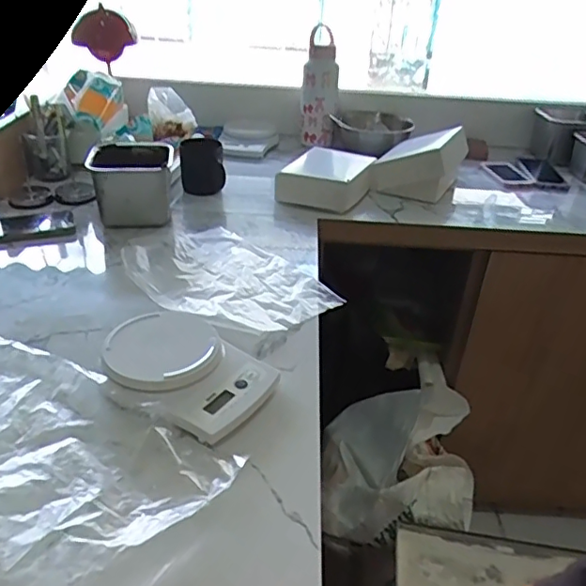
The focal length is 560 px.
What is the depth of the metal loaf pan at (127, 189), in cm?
96.4
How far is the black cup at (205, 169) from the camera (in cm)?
108.2
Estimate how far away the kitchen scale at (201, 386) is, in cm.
61.7
